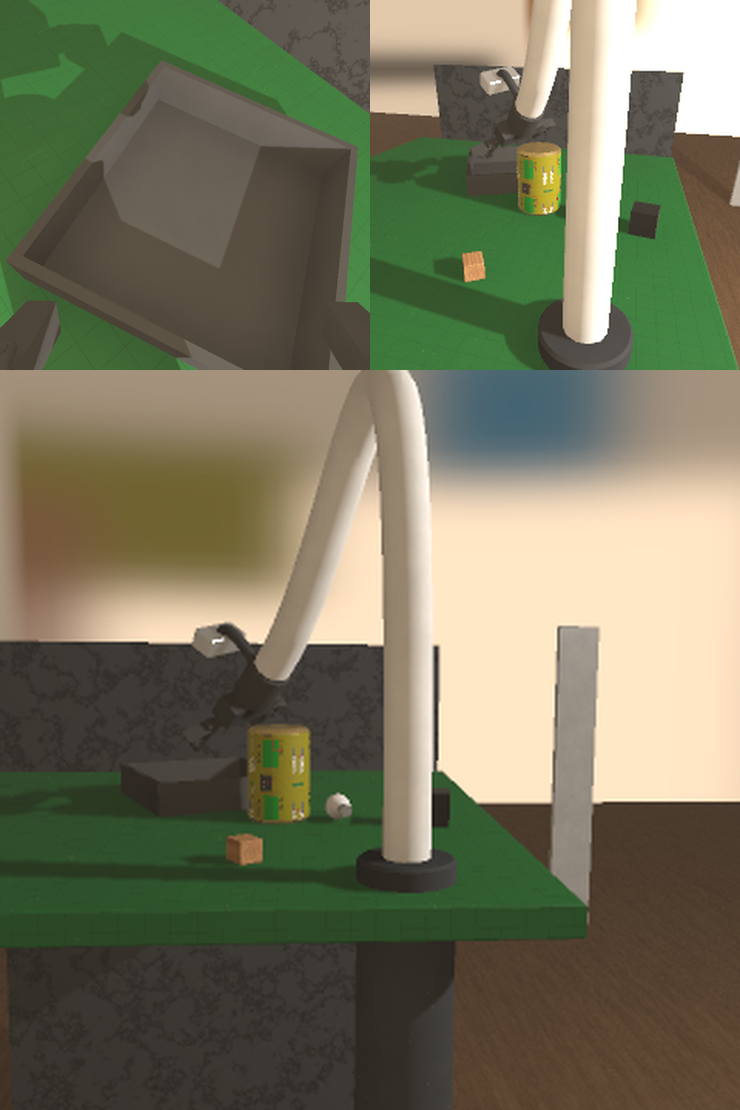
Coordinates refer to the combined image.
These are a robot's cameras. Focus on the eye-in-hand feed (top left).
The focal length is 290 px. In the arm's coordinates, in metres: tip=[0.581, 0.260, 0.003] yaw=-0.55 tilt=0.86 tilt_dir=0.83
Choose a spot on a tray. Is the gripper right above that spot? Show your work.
Tray: pixel (204, 228)
Where the gripper would land, going straight down: (163, 329)
Offset right in the picture ~ 0.035 m
Offset up in the picture ~ 0.072 m
Picture right, in the arm's axes = (cos(yaw), sin(yaw)) = (cos(-0.55), sin(-0.55)) = (0.853, -0.523)
Picture up, in the arm's axes = (-sin(yaw), cos(yaw)) = (0.523, 0.853)
Move = offset right * picture right + offset up * picture up = 0.035 * (0.853, -0.523) + 0.072 * (0.523, 0.853) = (0.068, 0.043) m
Goal = tip + move = (0.581, 0.260) + (0.068, 0.043) = (0.649, 0.303) m
Distance to move = sqrt(0.068**2 + 0.043**2) = 0.080 m
Lined up (within 0.02 m)? 0.080 >= 0.02, so no
